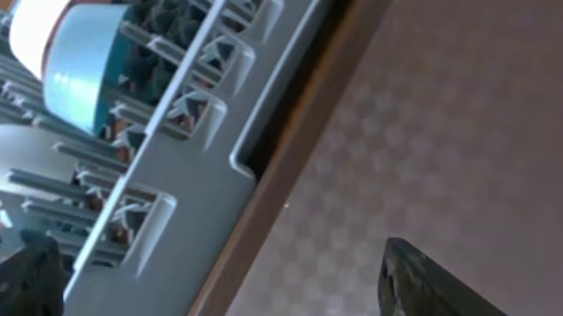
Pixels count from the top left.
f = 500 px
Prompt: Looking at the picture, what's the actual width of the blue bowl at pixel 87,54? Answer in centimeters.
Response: Around 5.7 centimeters.

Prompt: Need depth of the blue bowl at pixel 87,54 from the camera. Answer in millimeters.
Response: Around 386 millimeters.

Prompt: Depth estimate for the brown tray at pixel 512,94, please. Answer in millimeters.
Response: Around 264 millimeters.

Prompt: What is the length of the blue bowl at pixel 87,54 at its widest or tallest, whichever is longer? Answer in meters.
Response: Around 0.099 meters.

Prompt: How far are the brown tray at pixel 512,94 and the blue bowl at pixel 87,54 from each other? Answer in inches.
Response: Around 11.2 inches.

